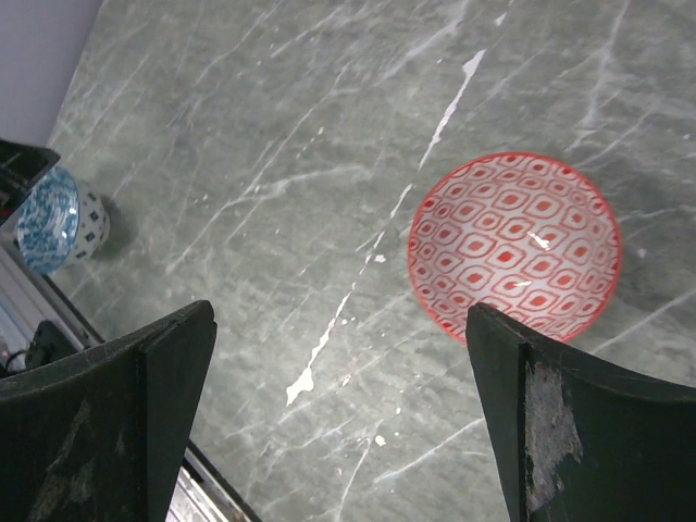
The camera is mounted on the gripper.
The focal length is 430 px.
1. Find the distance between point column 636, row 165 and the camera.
Approximately 26.9 cm.
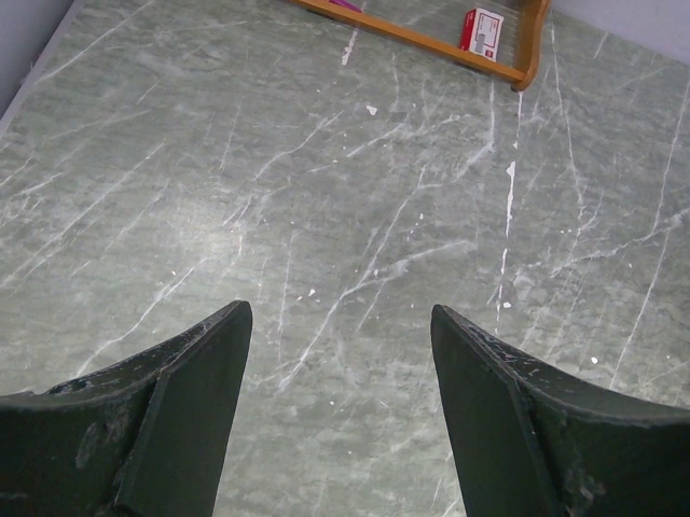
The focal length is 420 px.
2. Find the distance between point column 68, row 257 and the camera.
Approximately 36.2 cm.
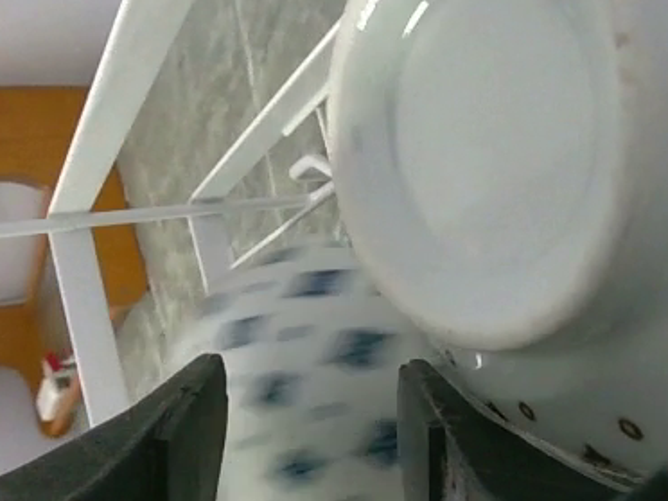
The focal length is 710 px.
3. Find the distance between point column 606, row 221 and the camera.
Approximately 6.5 cm.
